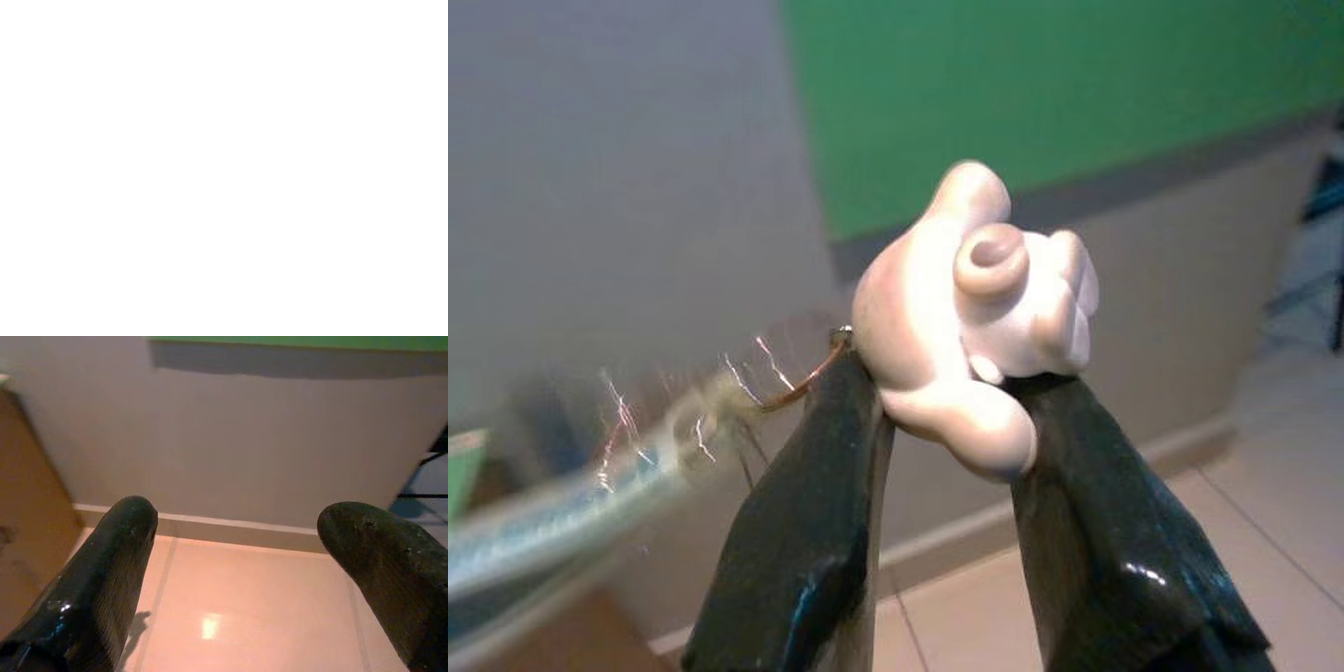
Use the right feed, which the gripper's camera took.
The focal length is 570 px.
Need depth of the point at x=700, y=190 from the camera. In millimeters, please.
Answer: 459mm
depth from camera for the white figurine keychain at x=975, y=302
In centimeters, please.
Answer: 7.8cm
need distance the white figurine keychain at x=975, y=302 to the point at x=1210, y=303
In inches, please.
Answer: 32.9in
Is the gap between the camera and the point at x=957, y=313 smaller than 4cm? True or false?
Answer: False
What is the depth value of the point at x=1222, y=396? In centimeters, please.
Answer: 90.6cm
